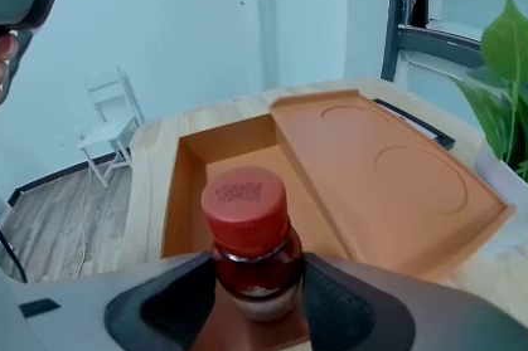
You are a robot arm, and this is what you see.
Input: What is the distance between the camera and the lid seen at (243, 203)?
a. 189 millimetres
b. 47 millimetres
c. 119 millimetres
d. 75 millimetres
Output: d. 75 millimetres
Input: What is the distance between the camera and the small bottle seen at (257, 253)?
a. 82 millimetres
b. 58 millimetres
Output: a. 82 millimetres
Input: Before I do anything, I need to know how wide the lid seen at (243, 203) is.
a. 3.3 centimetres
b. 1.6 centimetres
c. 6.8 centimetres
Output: a. 3.3 centimetres
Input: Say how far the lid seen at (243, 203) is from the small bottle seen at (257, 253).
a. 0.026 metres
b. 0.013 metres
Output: a. 0.026 metres
